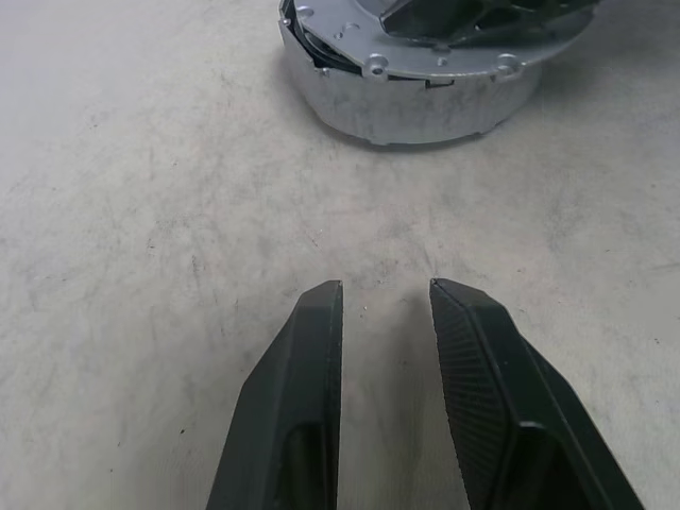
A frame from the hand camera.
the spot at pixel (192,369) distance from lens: 9.7 cm
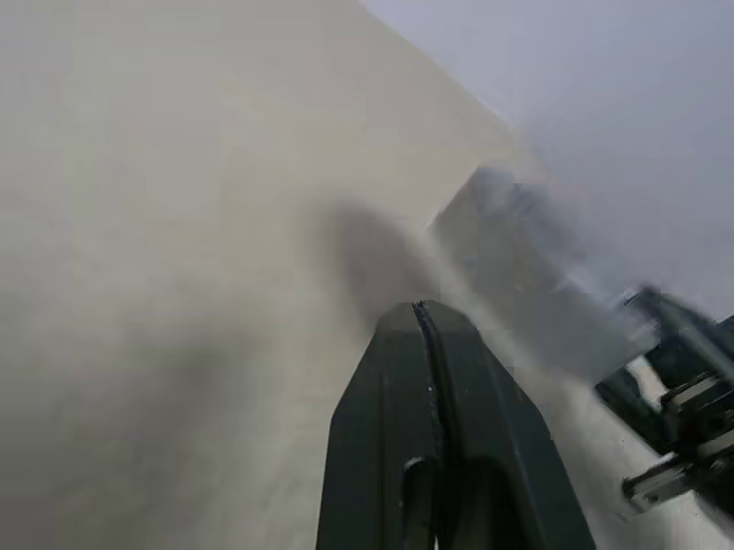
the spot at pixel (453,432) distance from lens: 6.1 cm
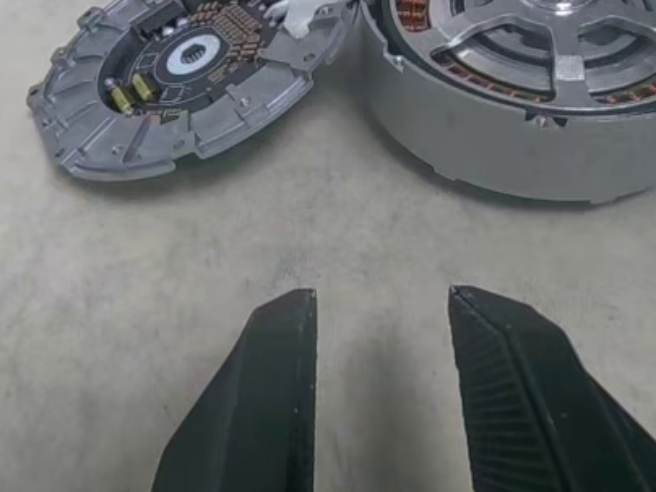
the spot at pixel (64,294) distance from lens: 12.4 cm
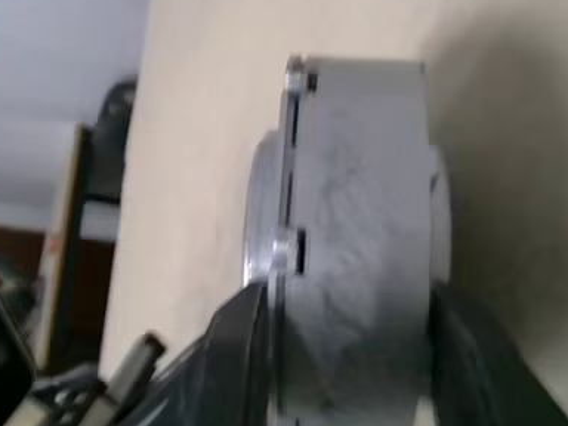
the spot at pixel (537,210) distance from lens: 11.9 cm
